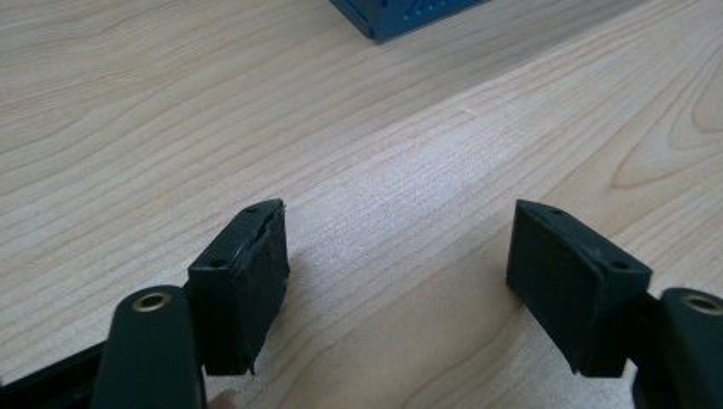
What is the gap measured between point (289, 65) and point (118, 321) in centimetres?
11.8

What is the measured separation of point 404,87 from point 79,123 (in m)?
0.123

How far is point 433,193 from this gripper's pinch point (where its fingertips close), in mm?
19

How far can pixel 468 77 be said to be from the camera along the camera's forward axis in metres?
0.147

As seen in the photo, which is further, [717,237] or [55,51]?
[55,51]

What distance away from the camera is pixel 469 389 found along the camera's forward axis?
0.301 feet

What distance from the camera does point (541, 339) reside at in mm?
98

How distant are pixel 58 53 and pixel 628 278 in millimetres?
210

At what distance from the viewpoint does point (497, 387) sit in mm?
92

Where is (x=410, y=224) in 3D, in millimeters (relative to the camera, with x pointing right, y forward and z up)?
(15, 115, -6)

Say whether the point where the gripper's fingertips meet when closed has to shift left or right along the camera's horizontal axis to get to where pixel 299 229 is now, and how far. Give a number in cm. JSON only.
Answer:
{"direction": "left", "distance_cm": 2.9}

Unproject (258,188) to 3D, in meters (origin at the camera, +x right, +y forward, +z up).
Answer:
(-0.034, 0.121, 0.005)

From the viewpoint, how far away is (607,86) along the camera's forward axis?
0.144m

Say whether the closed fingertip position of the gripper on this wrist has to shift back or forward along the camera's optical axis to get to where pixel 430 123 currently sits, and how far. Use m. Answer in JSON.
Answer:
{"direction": "forward", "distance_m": 0.021}

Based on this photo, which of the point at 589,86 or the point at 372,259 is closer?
the point at 372,259

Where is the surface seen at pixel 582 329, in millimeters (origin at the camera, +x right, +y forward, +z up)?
(40, 67, -23)

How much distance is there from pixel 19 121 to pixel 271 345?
12.9 cm

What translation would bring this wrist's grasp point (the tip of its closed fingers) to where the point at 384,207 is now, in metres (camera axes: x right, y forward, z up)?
(-0.002, 0.004, 0.007)

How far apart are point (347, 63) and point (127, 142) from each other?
0.287 ft

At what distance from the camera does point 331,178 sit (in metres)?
0.123

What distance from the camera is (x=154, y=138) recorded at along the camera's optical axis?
13.2 cm

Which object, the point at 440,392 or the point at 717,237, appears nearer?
the point at 440,392

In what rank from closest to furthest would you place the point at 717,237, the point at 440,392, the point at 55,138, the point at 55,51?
the point at 440,392 < the point at 717,237 < the point at 55,138 < the point at 55,51

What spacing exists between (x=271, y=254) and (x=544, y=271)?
5.8cm

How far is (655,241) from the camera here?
0.111 m

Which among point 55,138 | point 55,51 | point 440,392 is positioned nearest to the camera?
point 440,392

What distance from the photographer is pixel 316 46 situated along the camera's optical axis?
0.156 m
